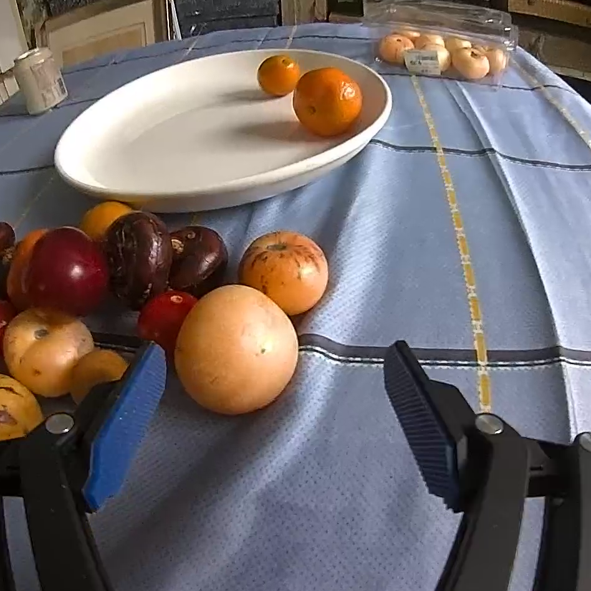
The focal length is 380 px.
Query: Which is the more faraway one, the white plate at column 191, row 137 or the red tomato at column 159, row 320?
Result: white plate
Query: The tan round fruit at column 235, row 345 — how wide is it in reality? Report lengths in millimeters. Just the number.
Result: 46
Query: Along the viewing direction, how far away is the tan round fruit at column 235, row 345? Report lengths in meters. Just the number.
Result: 0.126
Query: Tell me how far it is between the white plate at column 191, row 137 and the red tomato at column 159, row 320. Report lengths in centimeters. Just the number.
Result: 19.0
